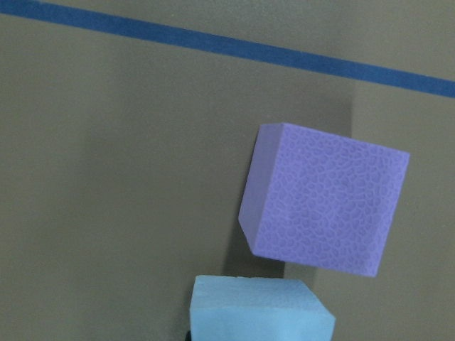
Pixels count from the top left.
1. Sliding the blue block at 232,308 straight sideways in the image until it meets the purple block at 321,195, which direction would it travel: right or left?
right
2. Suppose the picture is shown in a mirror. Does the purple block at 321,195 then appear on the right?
no
